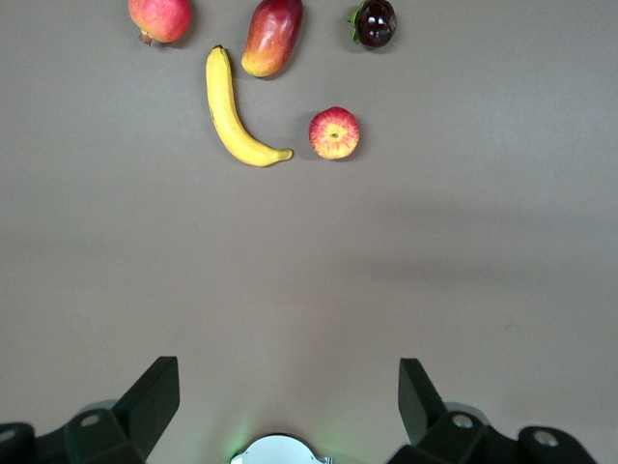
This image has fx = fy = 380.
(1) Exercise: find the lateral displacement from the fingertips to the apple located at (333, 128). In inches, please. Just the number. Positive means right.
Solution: 1.6
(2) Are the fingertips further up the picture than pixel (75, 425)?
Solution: yes
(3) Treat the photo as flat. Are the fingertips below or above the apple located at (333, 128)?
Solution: below
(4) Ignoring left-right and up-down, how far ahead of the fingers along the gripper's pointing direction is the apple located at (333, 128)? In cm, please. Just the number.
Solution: 38.2
